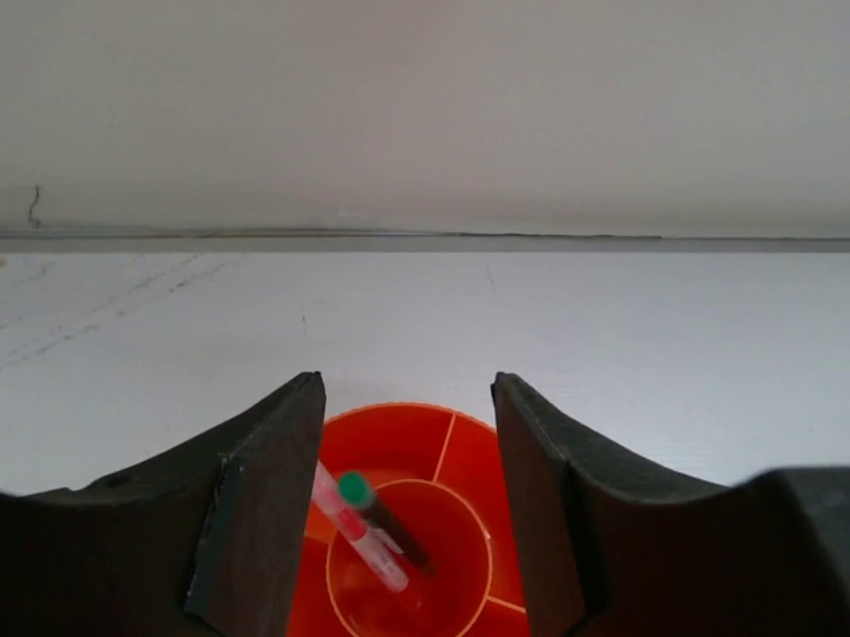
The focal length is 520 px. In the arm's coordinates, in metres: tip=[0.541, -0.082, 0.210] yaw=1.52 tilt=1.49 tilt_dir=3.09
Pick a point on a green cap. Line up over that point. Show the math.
Green cap: at (355, 490)
Going straight down, the gripper lands at: (390, 535)
Gap right in the picture ≈ -0.016 m
Gap up in the picture ≈ -0.016 m (measured in the arm's xy plane; from this camera angle, the point appears above the landing spot)
Picture right, in the arm's axes = (cos(yaw), sin(yaw)) = (cos(1.52), sin(1.52)) = (0.051, 0.999)
Picture up, in the arm's axes = (-sin(yaw), cos(yaw)) = (-0.999, 0.051)
Move = gap right × picture right + gap up × picture up = -0.016 × (0.051, 0.999) + (-0.016) × (-0.999, 0.051) = (0.015, -0.017) m
New position = tip + move = (0.541, -0.082) + (0.015, -0.017) = (0.556, -0.099) m
Distance to move = √(0.015² + (-0.017)²) = 0.023 m
Lined up before the move (within 0.02 m)? 0.023 ≥ 0.02, so no
